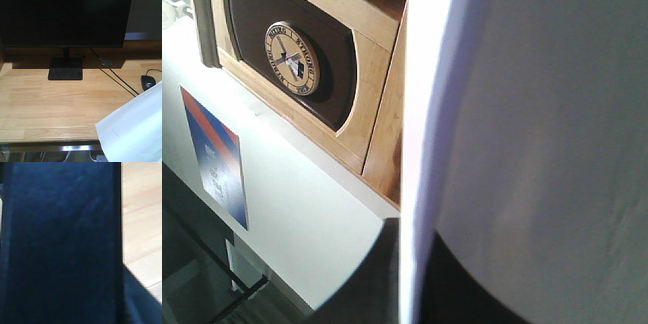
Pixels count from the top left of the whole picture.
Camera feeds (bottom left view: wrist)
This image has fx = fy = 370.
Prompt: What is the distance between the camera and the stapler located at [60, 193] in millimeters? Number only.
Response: 97

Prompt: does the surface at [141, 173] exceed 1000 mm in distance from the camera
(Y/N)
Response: N.

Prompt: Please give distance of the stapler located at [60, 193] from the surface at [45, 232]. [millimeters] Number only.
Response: 11

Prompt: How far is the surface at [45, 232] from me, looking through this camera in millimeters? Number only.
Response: 96

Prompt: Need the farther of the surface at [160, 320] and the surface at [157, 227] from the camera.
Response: surface at [157, 227]

